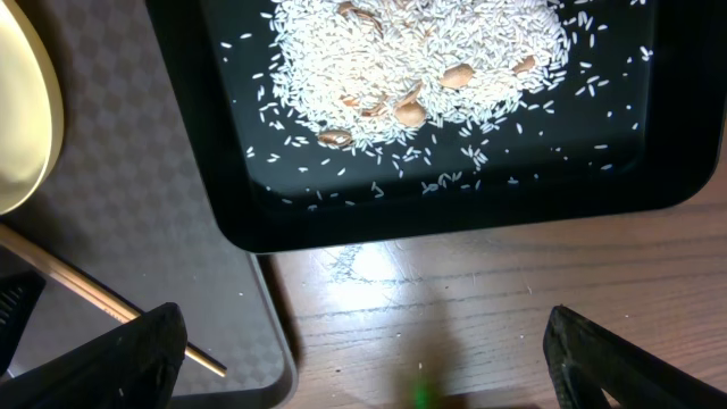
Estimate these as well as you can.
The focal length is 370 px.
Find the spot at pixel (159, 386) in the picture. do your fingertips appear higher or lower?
Higher
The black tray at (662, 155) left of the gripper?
No
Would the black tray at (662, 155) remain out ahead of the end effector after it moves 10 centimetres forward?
Yes
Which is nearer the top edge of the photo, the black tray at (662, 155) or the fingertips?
The black tray at (662, 155)
